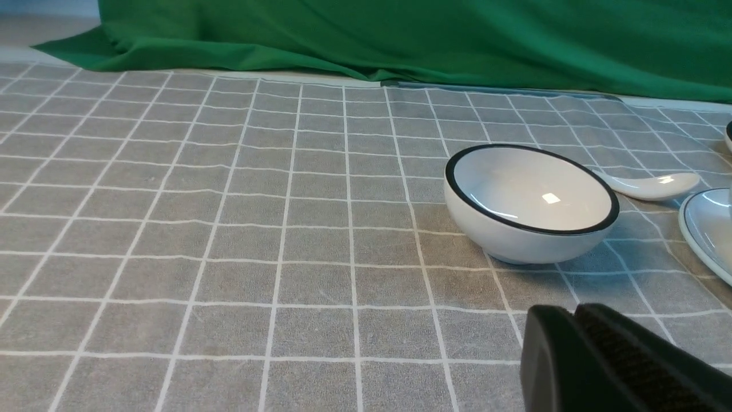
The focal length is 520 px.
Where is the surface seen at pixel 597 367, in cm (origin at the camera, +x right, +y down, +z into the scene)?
(4.1, 2.7, 9.1)

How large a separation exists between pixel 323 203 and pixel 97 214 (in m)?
0.157

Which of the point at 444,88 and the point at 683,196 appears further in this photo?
the point at 444,88

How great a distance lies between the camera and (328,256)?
345mm

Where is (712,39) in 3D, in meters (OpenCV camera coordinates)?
(0.418, -0.209, 0.626)

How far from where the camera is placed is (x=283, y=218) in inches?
14.72

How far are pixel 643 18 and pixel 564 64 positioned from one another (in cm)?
10.3

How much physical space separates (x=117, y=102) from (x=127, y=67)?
79mm

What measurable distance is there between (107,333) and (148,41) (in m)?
0.381

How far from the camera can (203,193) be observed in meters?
0.390

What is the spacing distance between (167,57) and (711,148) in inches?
23.03

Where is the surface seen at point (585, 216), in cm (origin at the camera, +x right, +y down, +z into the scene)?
(14.5, 0.2, 34.4)

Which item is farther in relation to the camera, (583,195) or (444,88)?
(444,88)

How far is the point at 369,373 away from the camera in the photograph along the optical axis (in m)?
0.271

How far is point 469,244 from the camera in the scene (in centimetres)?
36.9

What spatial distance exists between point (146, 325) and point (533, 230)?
22.4 cm

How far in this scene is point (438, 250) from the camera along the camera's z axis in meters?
0.360

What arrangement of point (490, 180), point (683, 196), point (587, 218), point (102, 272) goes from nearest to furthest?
point (102, 272) → point (587, 218) → point (490, 180) → point (683, 196)

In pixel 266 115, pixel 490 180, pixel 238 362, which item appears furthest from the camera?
pixel 266 115

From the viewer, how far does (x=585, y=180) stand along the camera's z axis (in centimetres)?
36.1

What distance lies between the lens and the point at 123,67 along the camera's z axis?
21.88 inches

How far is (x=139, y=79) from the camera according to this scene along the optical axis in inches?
21.51

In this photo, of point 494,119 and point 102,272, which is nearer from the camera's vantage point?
point 102,272
